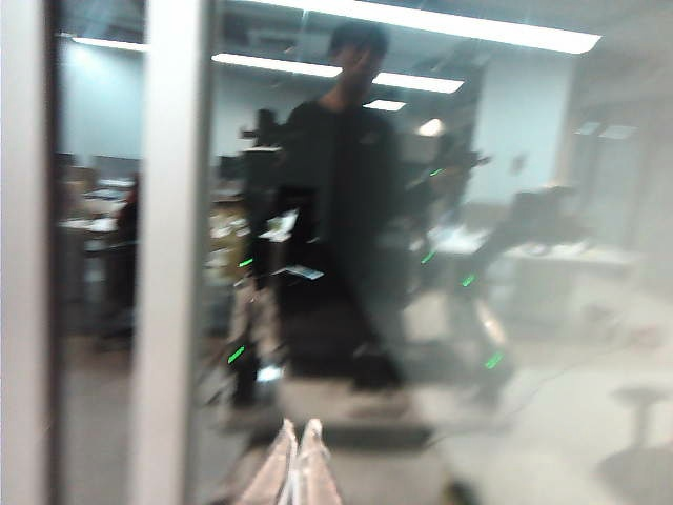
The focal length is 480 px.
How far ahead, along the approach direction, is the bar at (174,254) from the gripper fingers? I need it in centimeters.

26.8 centimeters from the fingertips.

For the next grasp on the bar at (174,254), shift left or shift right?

Left for the bar at (174,254).

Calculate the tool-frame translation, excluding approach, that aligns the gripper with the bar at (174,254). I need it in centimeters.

It's 13.0 centimeters to the left and 10.6 centimeters down in the gripper's frame.

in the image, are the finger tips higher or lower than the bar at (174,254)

The finger tips are lower in the image.

